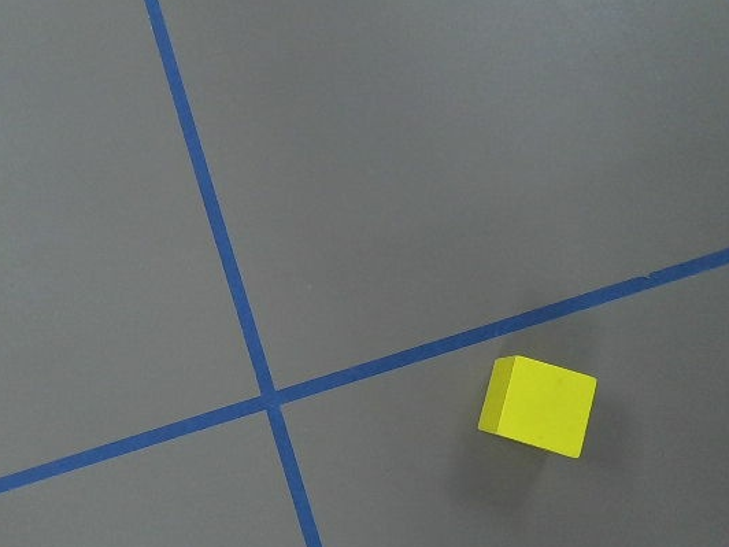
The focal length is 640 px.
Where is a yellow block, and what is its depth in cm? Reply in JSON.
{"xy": [537, 402], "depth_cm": 37.1}
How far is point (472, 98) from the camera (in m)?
0.449
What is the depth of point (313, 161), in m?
0.450
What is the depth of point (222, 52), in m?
0.465
